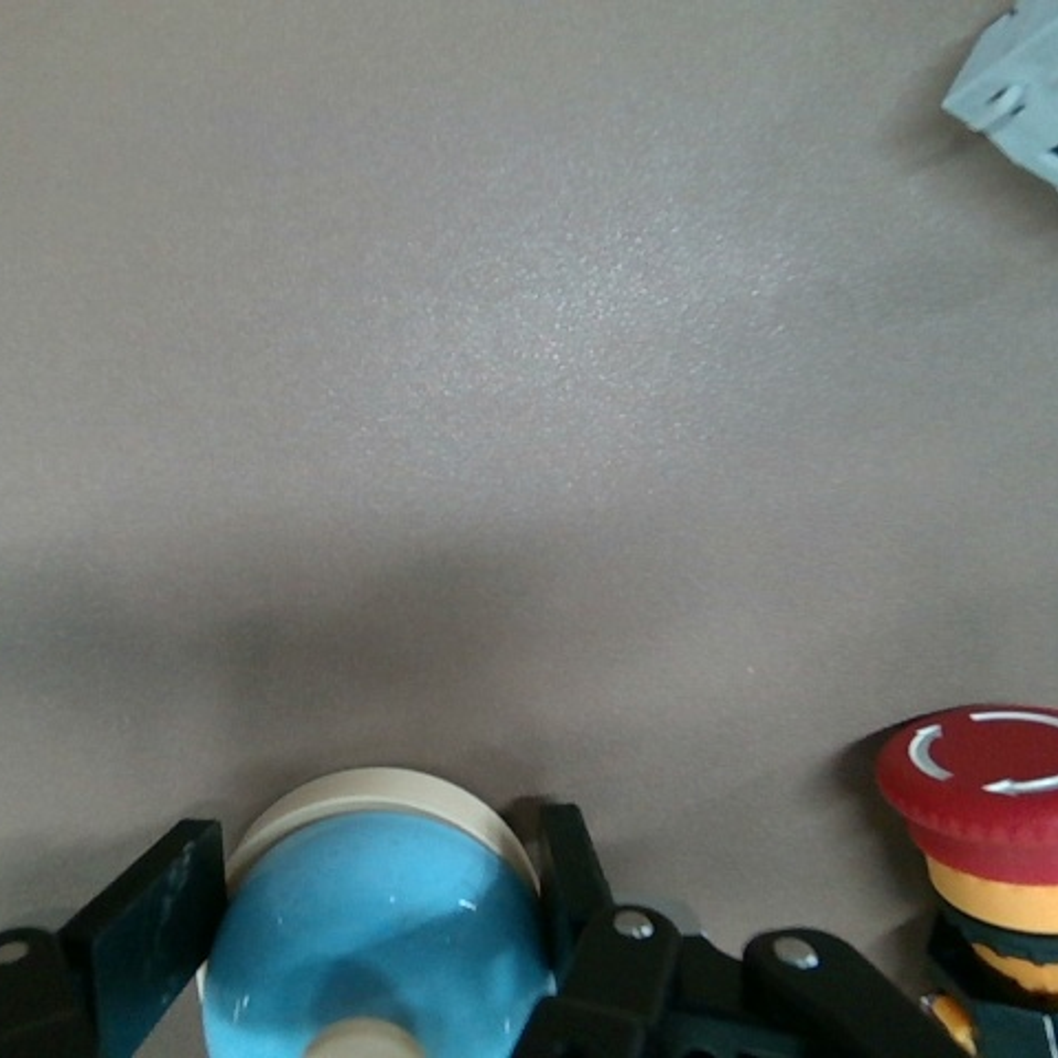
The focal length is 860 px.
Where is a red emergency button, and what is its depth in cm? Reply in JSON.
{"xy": [1003, 805], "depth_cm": 12.5}
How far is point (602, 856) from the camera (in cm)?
15.7
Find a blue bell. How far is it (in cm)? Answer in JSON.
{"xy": [373, 937], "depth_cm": 11.7}
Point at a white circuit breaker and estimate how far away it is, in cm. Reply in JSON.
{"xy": [1052, 100], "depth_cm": 13.2}
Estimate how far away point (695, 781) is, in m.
0.156
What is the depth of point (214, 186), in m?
0.150
